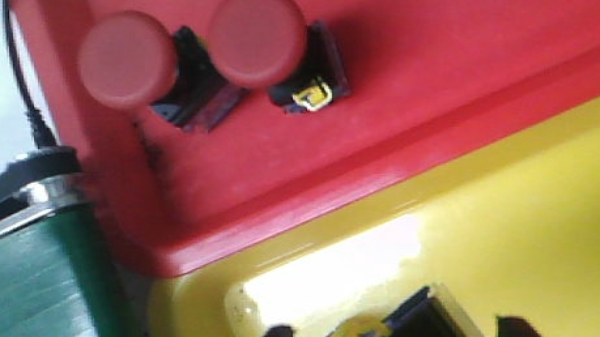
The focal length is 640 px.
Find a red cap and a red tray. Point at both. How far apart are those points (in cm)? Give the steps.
Red cap: at (258, 25), depth ≈ 23.7 cm
Red tray: at (481, 16), depth ≈ 29.9 cm
Gap across the image ≈ 9.3 cm
Depth gap = 29.9 - 23.7 = 6.2 cm
Straight-line distance = √(gap across the image² + depth gap²) = √(9.3² + 6.2²) = 11.2 cm
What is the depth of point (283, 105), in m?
0.279
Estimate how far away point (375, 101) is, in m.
0.305
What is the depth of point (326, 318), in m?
0.308
